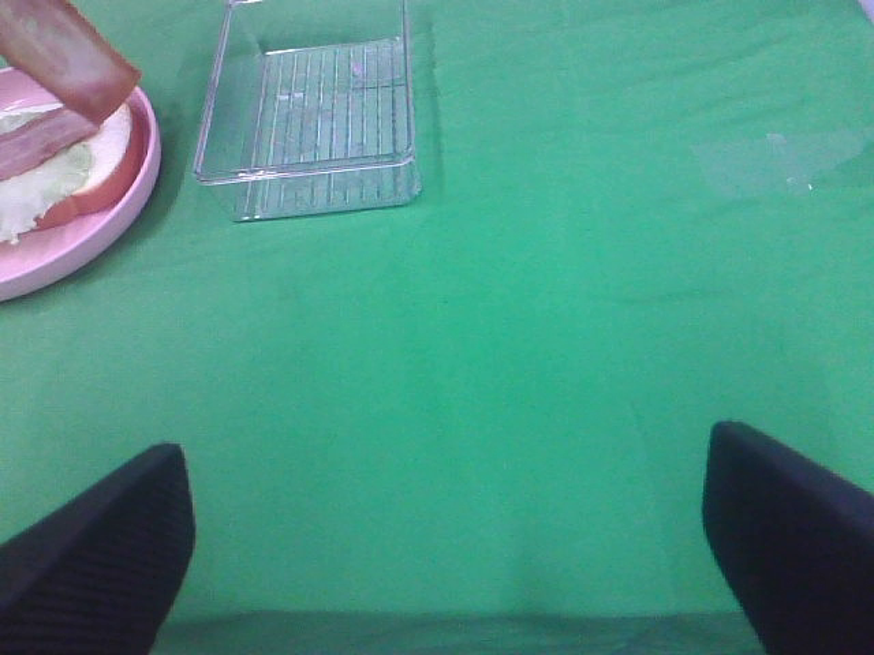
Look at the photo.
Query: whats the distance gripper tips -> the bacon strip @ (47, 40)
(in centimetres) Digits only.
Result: 37.8
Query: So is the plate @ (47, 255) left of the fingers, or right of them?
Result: left
